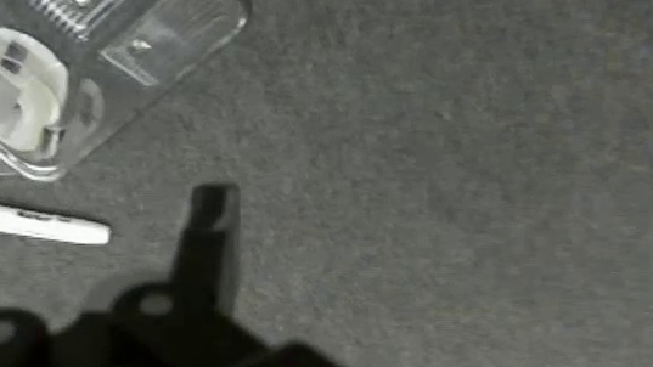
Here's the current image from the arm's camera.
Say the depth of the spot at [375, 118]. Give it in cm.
36.7
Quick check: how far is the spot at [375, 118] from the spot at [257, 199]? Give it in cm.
6.7
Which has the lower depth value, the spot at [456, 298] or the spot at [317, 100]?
spot at [317, 100]
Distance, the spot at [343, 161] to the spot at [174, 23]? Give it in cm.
9.4
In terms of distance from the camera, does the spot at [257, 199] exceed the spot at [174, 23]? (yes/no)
yes
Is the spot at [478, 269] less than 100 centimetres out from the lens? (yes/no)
yes
